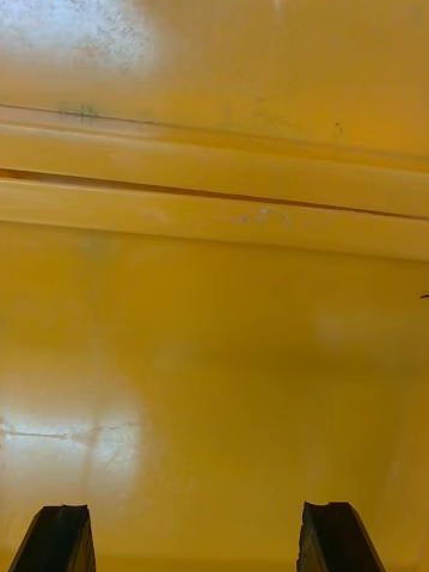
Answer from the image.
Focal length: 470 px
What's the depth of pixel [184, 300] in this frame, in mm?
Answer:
244
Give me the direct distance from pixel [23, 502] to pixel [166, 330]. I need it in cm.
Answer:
14.7
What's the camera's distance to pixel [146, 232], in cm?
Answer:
16.8
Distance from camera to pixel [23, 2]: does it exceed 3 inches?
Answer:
Yes
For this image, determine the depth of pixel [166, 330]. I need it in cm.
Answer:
24.9
